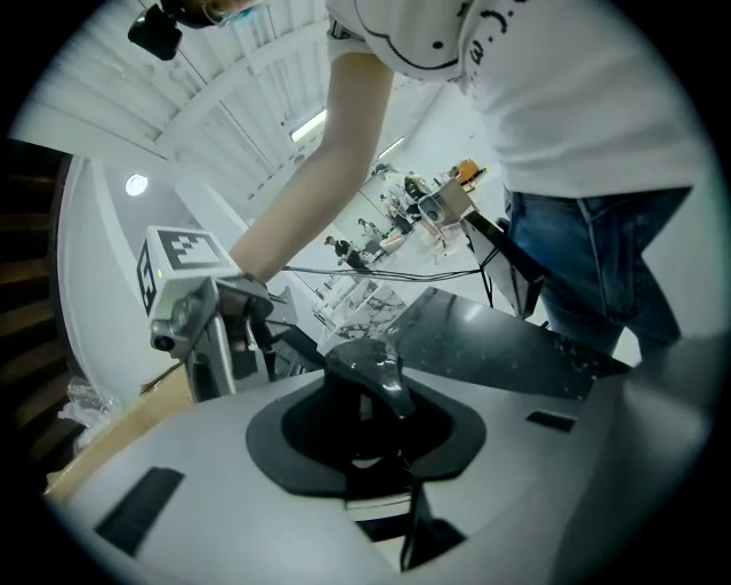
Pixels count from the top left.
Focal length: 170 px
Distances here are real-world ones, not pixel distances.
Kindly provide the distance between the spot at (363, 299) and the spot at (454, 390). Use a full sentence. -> Between the spot at (363, 299) and the spot at (454, 390), the distance is 1111 mm.
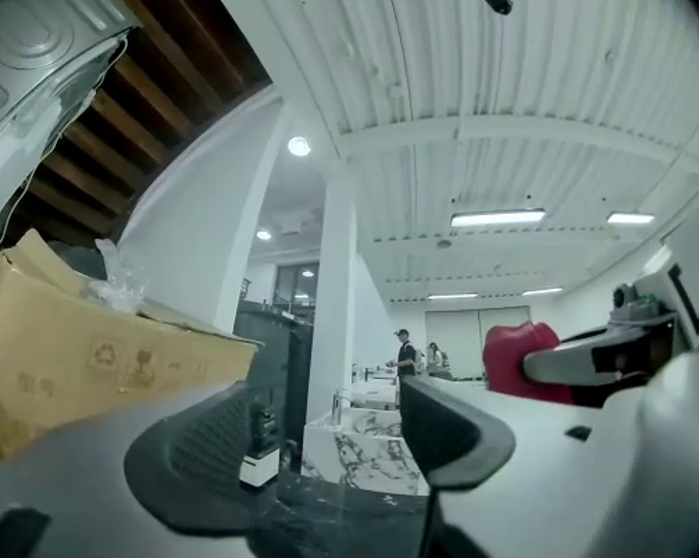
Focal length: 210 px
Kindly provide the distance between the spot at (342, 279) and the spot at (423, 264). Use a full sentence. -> Between the spot at (342, 279) and the spot at (423, 264), the distance is 2902 mm.
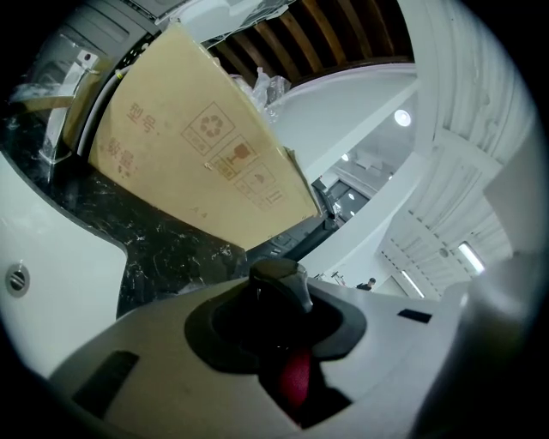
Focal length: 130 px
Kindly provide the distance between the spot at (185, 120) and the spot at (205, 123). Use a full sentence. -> Between the spot at (185, 120) and the spot at (205, 123), the distance is 30 mm.
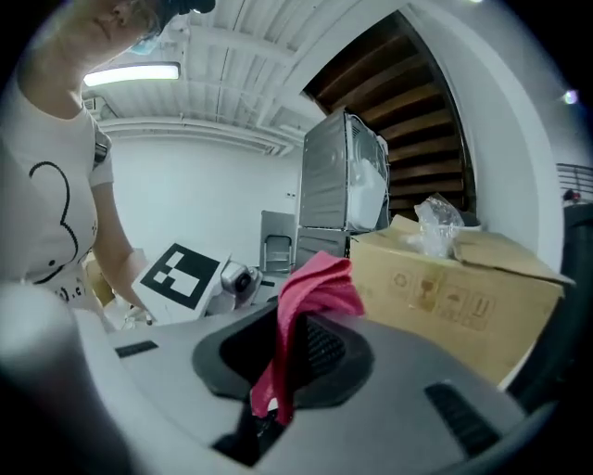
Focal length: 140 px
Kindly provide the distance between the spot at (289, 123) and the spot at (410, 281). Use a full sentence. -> Between the spot at (289, 123) and the spot at (410, 281), the distance is 2356 mm.
